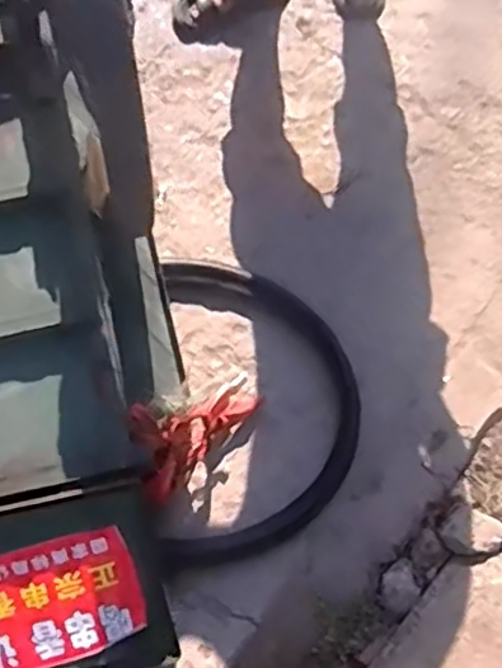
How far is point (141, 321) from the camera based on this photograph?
1.440 m

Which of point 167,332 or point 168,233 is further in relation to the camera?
point 168,233

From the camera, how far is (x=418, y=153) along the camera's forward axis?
1.788m

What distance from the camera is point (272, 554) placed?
1351mm

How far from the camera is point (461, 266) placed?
65.19 inches

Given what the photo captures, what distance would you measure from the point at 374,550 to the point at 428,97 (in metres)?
1.057

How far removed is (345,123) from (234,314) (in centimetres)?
53.3

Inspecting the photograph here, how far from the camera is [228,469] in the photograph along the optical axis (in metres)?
1.431

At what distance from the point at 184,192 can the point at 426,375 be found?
63.3cm

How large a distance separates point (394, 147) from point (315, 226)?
0.256m

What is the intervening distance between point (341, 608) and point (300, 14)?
136.0 cm

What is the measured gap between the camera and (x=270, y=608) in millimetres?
1303

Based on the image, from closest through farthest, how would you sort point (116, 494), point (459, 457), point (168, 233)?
1. point (116, 494)
2. point (459, 457)
3. point (168, 233)

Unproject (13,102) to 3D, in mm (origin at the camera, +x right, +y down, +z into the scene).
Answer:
(-372, -352, 1282)

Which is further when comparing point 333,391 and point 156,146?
point 156,146

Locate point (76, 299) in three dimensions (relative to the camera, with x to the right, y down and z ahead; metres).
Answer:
(-0.267, -0.048, 1.207)

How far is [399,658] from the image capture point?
127.5 centimetres

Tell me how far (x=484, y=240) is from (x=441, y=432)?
0.453 m

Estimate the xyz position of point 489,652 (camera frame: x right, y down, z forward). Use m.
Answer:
(0.414, 0.550, 1.283)

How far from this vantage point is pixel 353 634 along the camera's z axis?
133.3 cm

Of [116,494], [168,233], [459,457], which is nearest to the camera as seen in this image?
[116,494]

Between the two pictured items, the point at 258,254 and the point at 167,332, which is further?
the point at 258,254

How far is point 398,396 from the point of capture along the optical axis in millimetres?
1530
